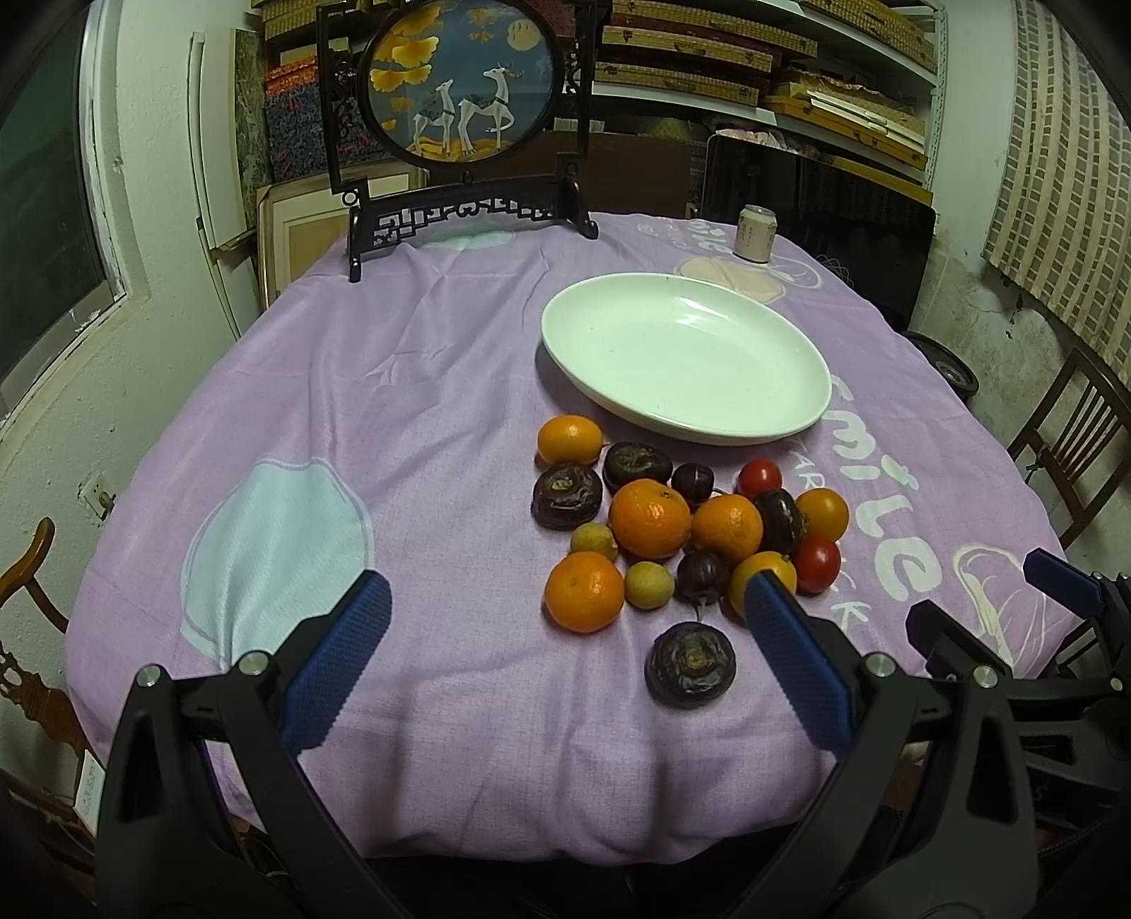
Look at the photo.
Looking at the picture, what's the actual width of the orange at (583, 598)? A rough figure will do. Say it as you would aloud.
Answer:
thirty-seven millimetres
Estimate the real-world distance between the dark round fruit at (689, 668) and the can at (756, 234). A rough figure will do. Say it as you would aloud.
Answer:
six hundred sixty-one millimetres
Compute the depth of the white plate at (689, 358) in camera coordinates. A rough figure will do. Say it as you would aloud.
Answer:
three hundred seventy-one millimetres
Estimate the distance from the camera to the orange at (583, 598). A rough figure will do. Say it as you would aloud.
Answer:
one hundred eighty-seven millimetres
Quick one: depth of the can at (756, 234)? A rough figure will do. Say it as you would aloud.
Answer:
five hundred ninety millimetres
